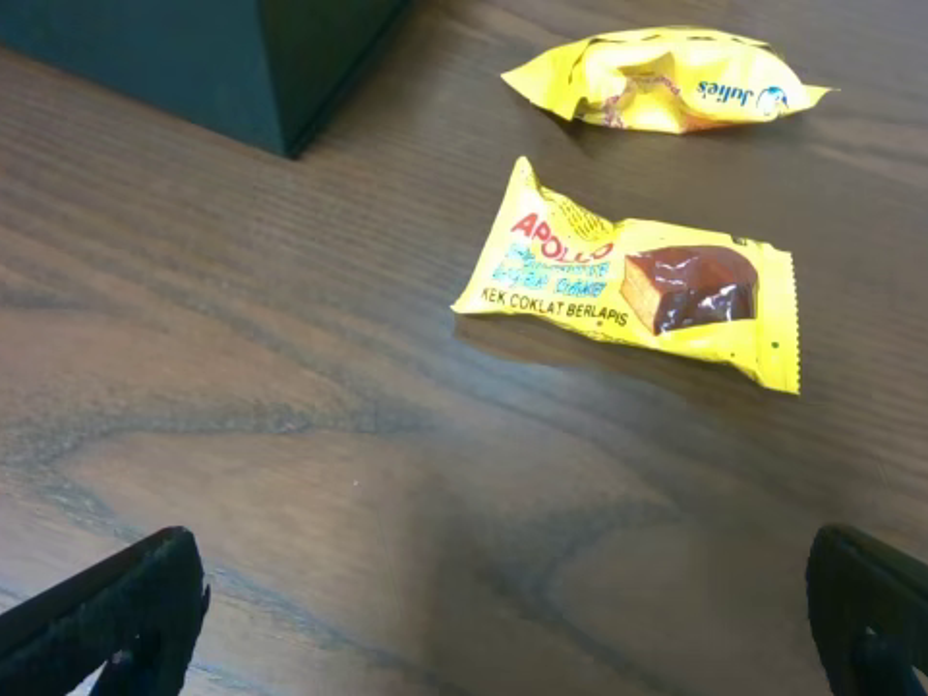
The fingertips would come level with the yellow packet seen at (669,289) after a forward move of 11.3 cm.
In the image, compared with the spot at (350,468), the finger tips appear lower.
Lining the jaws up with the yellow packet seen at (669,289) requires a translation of 5.4 cm to the right and 0.6 cm up.
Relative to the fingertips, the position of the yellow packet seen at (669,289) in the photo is higher.
